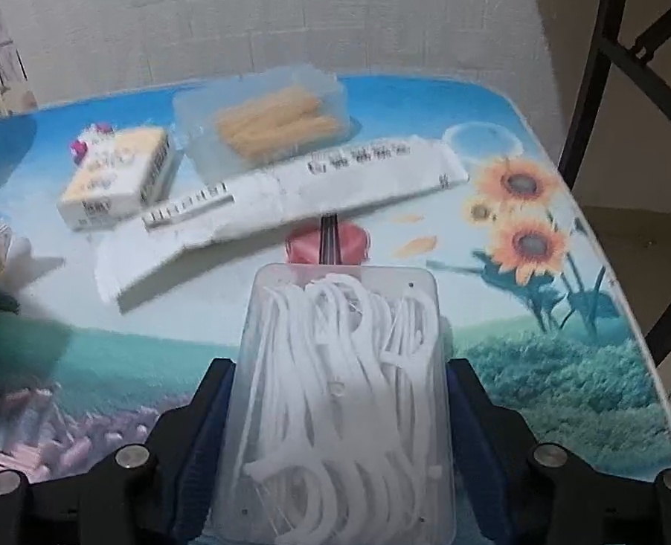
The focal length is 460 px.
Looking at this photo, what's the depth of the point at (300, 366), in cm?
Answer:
11.4
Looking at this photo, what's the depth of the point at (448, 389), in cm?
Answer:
11.1
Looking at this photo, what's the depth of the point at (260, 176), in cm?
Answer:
19.9
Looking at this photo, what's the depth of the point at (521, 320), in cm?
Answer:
16.3
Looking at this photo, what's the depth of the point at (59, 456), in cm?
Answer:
12.7
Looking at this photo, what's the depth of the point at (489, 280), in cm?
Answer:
17.7
